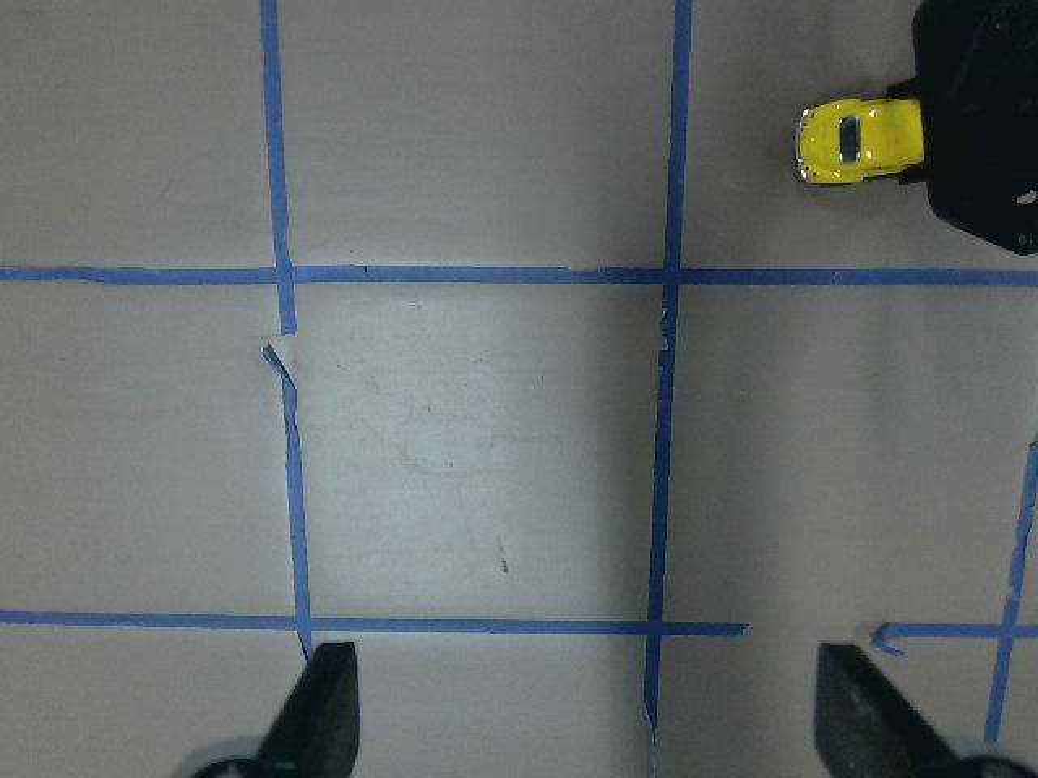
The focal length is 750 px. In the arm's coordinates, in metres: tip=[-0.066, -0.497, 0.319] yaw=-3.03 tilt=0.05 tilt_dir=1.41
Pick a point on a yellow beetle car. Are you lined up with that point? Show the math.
Yellow beetle car: at (852, 141)
Going straight down, the gripper lands at: (552, 400)
Gap right in the picture ≈ 0.169 m
Gap up in the picture ≈ 0.149 m
Picture right, in the arm's axes = (cos(yaw), sin(yaw)) = (cos(-3.03), sin(-3.03)) = (-0.994, -0.111)
Picture up, in the arm's axes = (-sin(yaw), cos(yaw)) = (0.111, -0.994)
Move = gap right * picture right + gap up * picture up = 0.169 * (-0.994, -0.111) + 0.149 * (0.111, -0.994) = (-0.151, -0.167) m
Target = tip + move = (-0.066, -0.497) + (-0.151, -0.167) = (-0.217, -0.664) m
Distance to move = sqrt((-0.151)^2 + (-0.167)^2) = 0.225 m
Lined up (within 0.02 m)? 0.225 >= 0.02, so no
